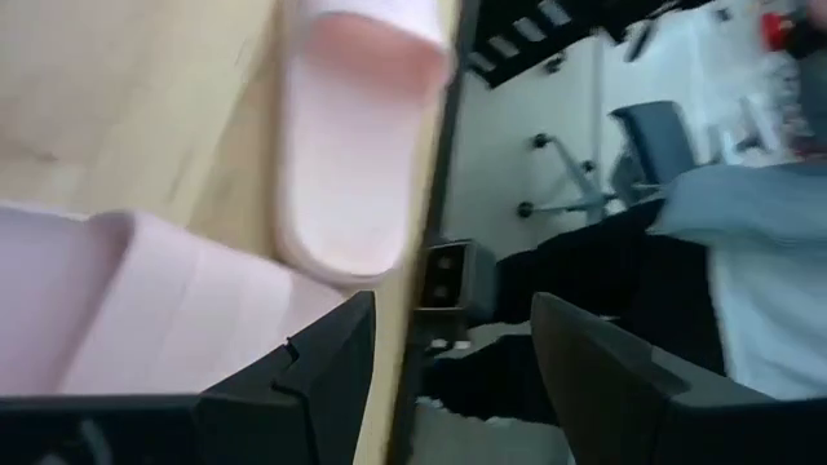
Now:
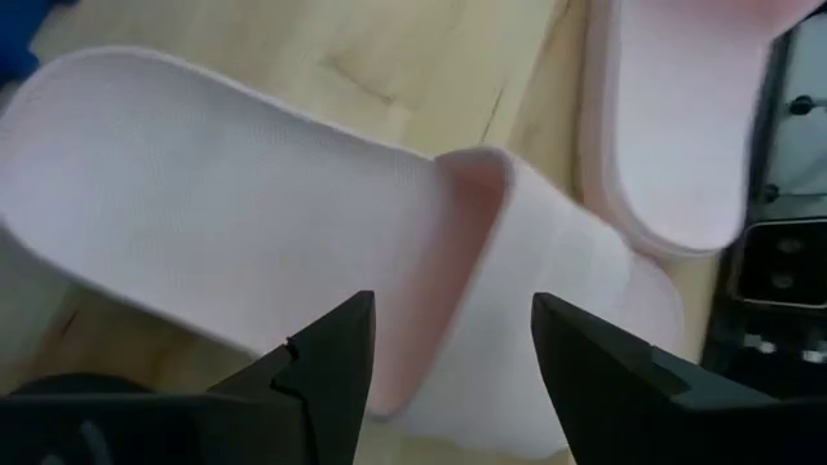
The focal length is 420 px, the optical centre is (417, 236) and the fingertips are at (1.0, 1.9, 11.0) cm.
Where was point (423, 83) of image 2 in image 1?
[98, 142]
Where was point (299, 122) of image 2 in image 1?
out of view
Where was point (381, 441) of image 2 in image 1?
out of view
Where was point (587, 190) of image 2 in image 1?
[277, 232]
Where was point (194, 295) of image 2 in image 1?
out of view
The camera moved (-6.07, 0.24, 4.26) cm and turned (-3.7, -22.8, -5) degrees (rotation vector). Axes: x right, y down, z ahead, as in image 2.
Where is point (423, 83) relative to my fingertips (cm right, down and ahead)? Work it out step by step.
Match in image 1: (98, 142)
Lens distortion: small
With the camera's turn undone = (98, 142) rotated by (3.7, 22.8, 5) degrees = (314, 116)
Shift in x = 314 - 423 = -109 px
Pixels from centre = 314 - 417 = -103 px
Depth = (focal length * move right - pixels from centre * move ahead) / shift = (420 * (-6.07) - (-103) * 4.26) / (-109) = (-2549.4 - (-438.78)) / (-109) = -2110.62 / (-109) = 19.4 cm
Right of the camera = (x - centre x) * depth / focal length = (423 - 417) * 19.4 / 420 = 0.3 cm
Down from the camera = (y - centre y) * depth / focal length = (83 - 236) * 19.4 / 420 = -7.1 cm
From the fingertips = (right, down, depth) - fingertips = (0.3, -7.1, 19.4) - (1.0, 1.9, 11.0) = (-0.7, -9.0, 8.4) cm
Would closing now pinch that exact spot? no
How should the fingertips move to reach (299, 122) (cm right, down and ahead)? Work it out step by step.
Match in image 1: out of view, so can't triangulate
Estimated depth: about 14.7 cm
Right of the camera = (x - centre x) * depth / focal length = (299 - 417) * 14.7 / 420 = -4.1 cm
Down from the camera = (y - centre y) * depth / focal length = (122 - 236) * 14.7 / 420 = -4.0 cm
From the fingertips = (right, down, depth) - fingertips = (-4.1, -4.0, 14.7) - (1.0, 1.9, 11.0) = (-5.1, -5.9, 3.7) cm
Would closing now pinch that exact spot? no
